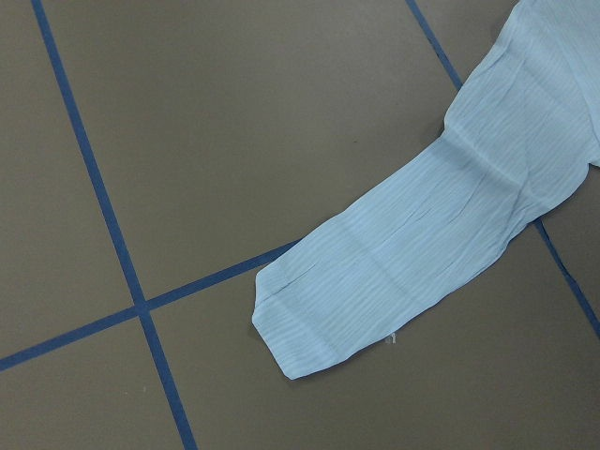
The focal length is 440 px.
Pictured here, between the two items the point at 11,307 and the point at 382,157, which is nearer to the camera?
the point at 11,307

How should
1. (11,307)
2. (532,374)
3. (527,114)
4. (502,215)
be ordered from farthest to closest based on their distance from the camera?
(527,114), (502,215), (532,374), (11,307)

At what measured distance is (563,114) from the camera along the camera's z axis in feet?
1.620

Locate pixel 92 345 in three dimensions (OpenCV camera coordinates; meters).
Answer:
(-0.184, 0.104, 0.385)

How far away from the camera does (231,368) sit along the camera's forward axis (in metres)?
0.391

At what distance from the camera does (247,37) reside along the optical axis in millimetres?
482

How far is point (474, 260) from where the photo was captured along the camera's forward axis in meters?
0.438

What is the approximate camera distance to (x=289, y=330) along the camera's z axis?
402 mm

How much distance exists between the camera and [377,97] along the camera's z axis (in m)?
0.479

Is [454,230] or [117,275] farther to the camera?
[454,230]

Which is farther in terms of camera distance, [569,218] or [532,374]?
[569,218]

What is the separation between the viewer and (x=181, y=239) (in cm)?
41.7

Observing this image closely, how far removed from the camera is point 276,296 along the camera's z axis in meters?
0.408

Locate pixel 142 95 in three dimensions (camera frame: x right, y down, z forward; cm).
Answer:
(-16.3, -13.7, 45.2)

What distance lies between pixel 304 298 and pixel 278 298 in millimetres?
24

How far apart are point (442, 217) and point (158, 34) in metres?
0.361

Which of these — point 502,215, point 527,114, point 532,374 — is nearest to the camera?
point 532,374

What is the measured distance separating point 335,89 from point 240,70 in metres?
0.104

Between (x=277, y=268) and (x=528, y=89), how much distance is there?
354 millimetres

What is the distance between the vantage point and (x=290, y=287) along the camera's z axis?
1.354ft

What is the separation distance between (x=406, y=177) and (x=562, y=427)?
10.98 inches

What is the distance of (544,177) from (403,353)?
24.7 centimetres

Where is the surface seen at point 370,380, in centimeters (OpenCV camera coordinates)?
(6.4, 14.0, 40.0)
